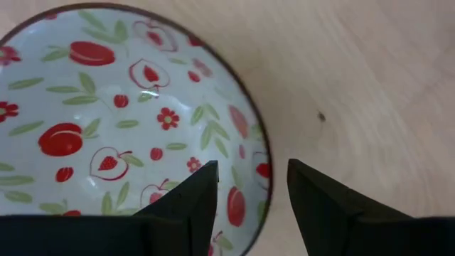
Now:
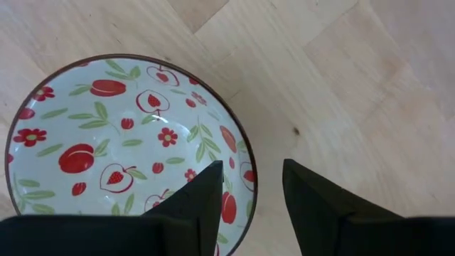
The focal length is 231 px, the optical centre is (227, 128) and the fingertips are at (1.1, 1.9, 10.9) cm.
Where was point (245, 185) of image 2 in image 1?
[257, 181]
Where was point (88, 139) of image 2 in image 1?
[77, 119]
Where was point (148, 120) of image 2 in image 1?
[145, 98]
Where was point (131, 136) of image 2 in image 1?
[126, 117]
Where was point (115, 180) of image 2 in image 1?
[108, 167]
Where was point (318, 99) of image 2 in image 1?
[351, 78]
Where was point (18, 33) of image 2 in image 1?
out of view
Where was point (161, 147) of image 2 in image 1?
[160, 130]
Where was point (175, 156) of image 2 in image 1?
[177, 141]
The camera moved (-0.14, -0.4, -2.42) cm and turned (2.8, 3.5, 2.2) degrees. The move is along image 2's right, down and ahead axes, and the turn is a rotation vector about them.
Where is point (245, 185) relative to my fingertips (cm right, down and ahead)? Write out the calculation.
Match in image 1: (257, 181)
Lens distortion: small
Without the rotation = (257, 181) rotated by (-2.8, -3.5, -2.2) degrees = (245, 192)
Parallax in y = 192 − 185 = 7 px, too small to triangulate
Depth by eye ≈ 11.8 cm
Right of the camera = (x − centre x) × depth ÷ focal length = (245 − 227) × 11.8 ÷ 231 = 0.9 cm
Down from the camera = (y − centre y) × depth ÷ focal length = (185 − 128) × 11.8 ÷ 231 = 2.9 cm
From the fingertips = (right, down, depth) − fingertips = (0.9, 2.9, 11.8) − (1.1, 1.9, 10.9) = (-0.2, 1.0, 0.9) cm
Would the fingertips close on that exact spot? maybe
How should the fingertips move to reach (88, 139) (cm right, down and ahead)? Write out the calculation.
Match in image 1: (77, 119)
Lens distortion: small
Without the rotation = (77, 119) rotated by (-2.8, -3.5, -2.2) degrees = (56, 136)
Parallax in x = 56 − 88 = -32 px
Pixels from centre = 56 − 227 = -171 px
Depth = (focal length × move right − pixels from centre × move ahead) ÷ parallax = (231 × (-0.14) − (-171) × (-2.42)) ÷ (-32) = (-32.34 − 413.82) ÷ (-32) = -446.16 ÷ (-32) = 13.9 cm
Right of the camera = (x − centre x) × depth ÷ focal length = (88 − 227) × 13.9 ÷ 231 = -8.4 cm
Down from the camera = (y − centre y) × depth ÷ focal length = (139 − 128) × 13.9 ÷ 231 = 0.7 cm
From the fingertips = (right, down, depth) − fingertips = (-8.4, 0.7, 13.9) − (1.1, 1.9, 10.9) = (-9.5, -1.2, 3.0) cm
Would the fingertips close on that exact spot? no
